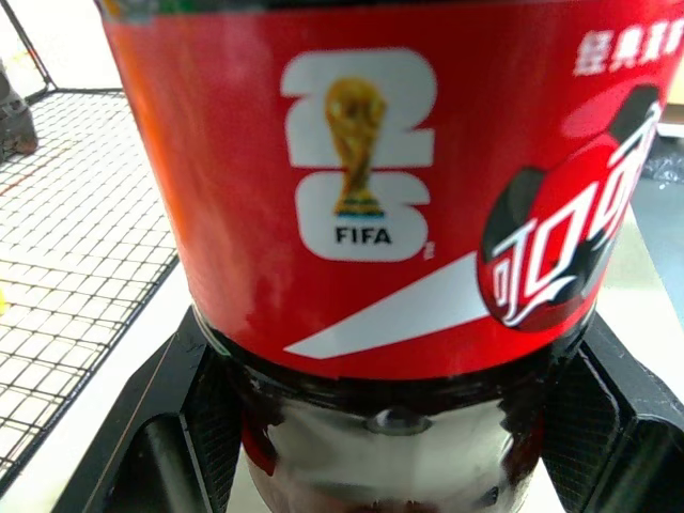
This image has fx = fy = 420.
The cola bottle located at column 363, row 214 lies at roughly 5 centimetres from the camera.
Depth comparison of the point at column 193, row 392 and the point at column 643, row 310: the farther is the point at column 643, row 310.
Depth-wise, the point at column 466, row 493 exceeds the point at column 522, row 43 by 3 centimetres.
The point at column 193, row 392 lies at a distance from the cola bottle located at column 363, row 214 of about 4 centimetres.
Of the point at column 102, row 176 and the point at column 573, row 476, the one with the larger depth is the point at column 102, row 176.
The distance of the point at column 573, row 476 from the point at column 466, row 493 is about 2 centimetres.
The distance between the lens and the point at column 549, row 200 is 5 centimetres.
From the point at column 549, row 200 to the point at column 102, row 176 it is 31 centimetres.
